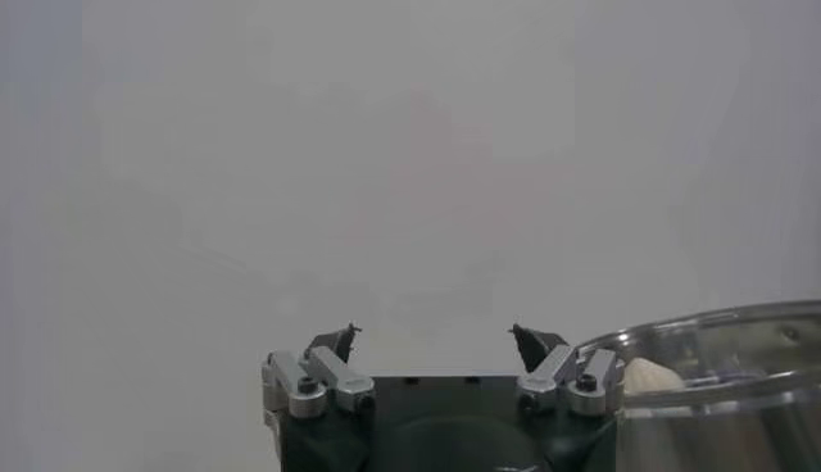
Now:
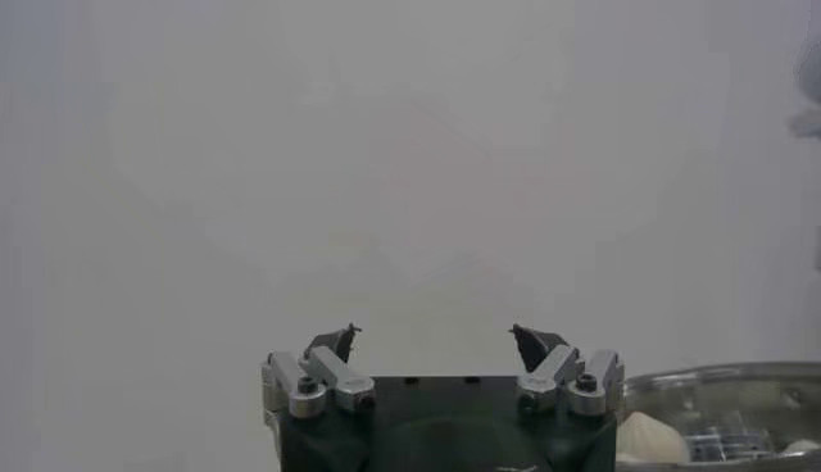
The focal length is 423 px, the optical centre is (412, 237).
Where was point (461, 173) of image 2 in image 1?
[459, 136]
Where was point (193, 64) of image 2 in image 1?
[184, 35]
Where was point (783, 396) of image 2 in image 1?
[779, 336]
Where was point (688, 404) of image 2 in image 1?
[688, 351]
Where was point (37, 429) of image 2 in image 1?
[61, 400]
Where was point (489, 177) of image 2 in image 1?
[487, 139]
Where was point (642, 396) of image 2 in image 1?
[643, 344]
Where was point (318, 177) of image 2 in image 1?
[317, 145]
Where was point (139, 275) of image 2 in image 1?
[146, 249]
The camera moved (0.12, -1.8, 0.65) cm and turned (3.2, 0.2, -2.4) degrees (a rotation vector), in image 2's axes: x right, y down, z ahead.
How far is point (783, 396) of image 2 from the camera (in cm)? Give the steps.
Match in image 1: (779, 336)
Lens distortion: small
Corrected for the turn = (779, 336) rotated by (-3.2, -0.2, 2.4) degrees = (777, 376)
Parallax in y = 376 - 396 = -20 px
Pixels from centre = 376 - 237 = 139 px
Depth = (focal length * move down - pixels from centre * move ahead) / parallax = (423 * (-1.8) - 139 * 0.65) / (-20) = (-761.4 - 90.35) / (-20) = -851.75 / (-20) = 42.6 cm
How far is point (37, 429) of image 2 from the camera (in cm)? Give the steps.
Match in image 1: (61, 400)
Lens distortion: small
Corrected for the turn = (61, 400) rotated by (-3.2, -0.2, 2.4) degrees = (43, 413)
Parallax in y = 413 - 429 = -16 px
Pixels from centre = 413 - 237 = 176 px
Depth = (focal length * move down - pixels from centre * move ahead) / parallax = (423 * (-1.8) - 176 * 0.65) / (-16) = (-761.4 - 114.4) / (-16) = -875.8 / (-16) = 54.7 cm
